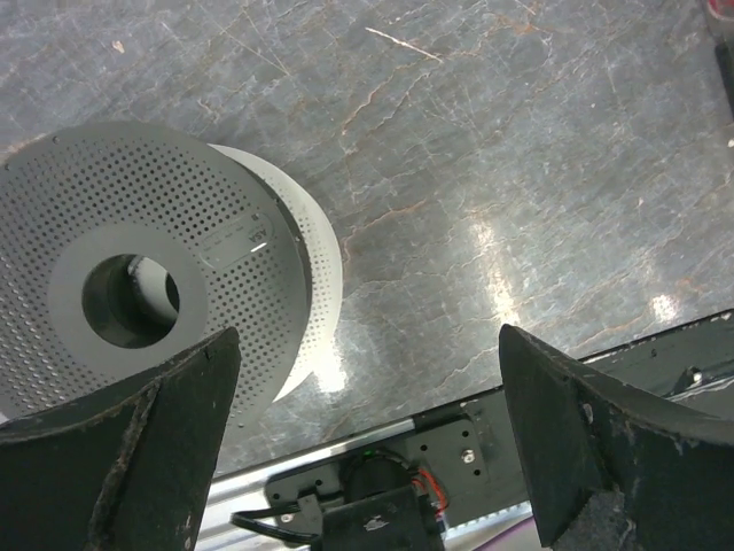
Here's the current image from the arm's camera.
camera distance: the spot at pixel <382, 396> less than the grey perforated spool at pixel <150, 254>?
No.
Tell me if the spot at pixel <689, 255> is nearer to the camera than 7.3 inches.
No.
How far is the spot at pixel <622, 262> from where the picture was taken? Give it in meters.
0.411 meters or so.
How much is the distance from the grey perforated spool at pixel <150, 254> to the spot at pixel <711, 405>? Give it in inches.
About 19.8 inches apart.
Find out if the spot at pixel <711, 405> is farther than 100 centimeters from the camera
No.
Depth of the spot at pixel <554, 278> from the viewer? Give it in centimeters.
It's about 40.8 centimeters away.
